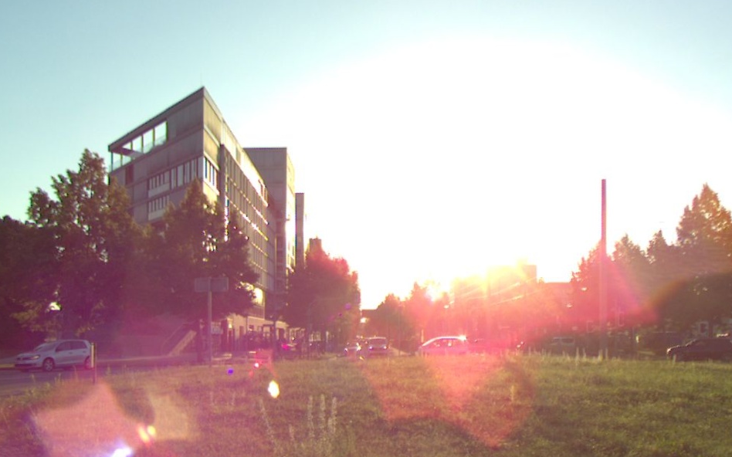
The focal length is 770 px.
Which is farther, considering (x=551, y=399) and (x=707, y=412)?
(x=551, y=399)

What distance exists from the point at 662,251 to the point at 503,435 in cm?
6752

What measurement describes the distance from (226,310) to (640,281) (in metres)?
47.8

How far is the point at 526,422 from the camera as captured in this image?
9.65 metres

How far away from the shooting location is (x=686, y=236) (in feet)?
239

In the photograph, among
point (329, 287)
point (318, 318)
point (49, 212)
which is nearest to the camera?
point (49, 212)

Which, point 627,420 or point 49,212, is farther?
point 49,212

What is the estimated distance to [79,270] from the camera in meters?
43.8

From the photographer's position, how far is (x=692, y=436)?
8062 millimetres

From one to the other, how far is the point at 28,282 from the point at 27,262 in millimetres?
2116

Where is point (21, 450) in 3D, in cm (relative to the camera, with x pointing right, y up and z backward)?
(-401, -250, -847)

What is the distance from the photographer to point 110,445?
8.17m

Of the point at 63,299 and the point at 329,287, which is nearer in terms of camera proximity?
the point at 63,299

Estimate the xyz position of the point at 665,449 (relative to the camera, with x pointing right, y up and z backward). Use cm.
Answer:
(280, -203, -729)

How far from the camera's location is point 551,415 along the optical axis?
410 inches

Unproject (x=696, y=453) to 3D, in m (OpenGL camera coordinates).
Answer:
(3.12, -2.08, -7.38)

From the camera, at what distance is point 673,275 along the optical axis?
7125cm

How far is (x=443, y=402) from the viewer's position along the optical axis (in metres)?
12.3

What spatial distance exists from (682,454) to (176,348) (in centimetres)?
7145

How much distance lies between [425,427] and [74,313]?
4037 centimetres

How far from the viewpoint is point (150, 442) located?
8039mm

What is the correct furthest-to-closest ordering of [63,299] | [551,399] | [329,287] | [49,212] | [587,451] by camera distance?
[329,287]
[49,212]
[63,299]
[551,399]
[587,451]

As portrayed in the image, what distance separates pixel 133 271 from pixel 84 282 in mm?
3018
